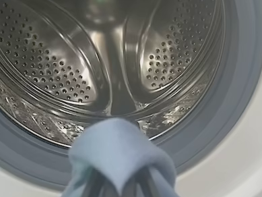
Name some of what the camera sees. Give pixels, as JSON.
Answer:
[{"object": "drum", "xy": [96, 22]}, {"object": "blue printed garment", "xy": [116, 148]}]

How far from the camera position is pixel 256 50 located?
0.332 metres

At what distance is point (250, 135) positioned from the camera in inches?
14.79

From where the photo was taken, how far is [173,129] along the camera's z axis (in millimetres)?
405

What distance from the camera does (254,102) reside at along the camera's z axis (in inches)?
14.15

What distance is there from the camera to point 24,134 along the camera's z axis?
426 mm

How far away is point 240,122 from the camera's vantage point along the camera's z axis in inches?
14.57
